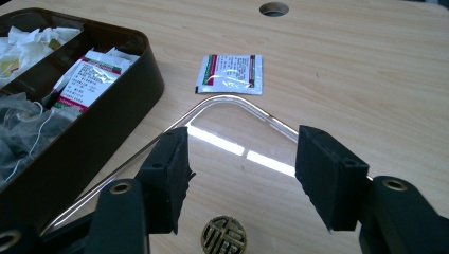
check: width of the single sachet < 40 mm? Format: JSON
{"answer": false}
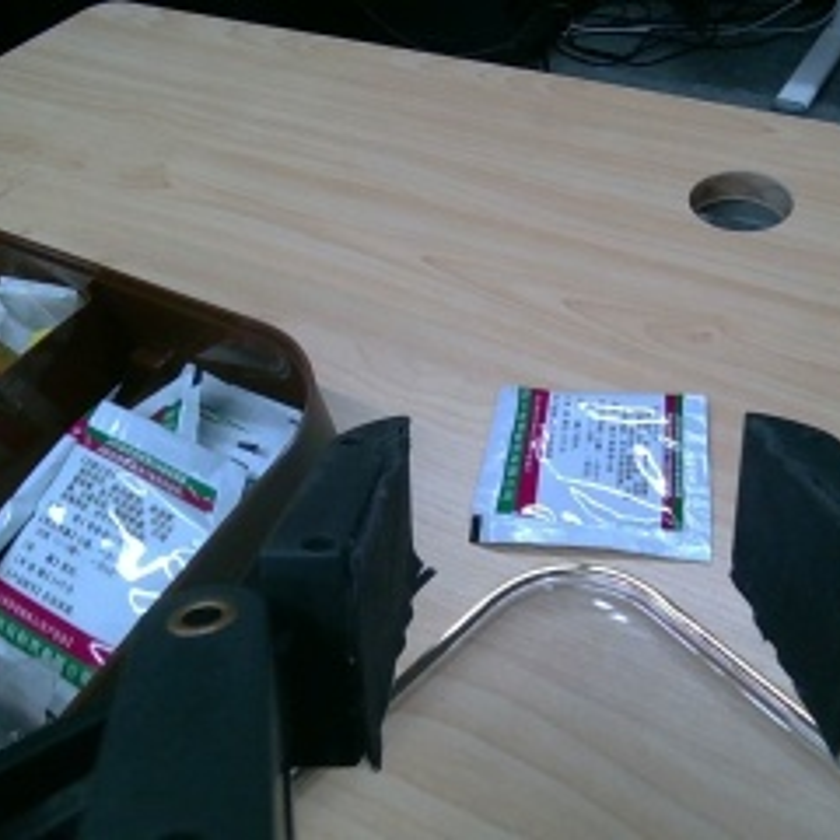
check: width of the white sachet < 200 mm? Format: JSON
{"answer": true}
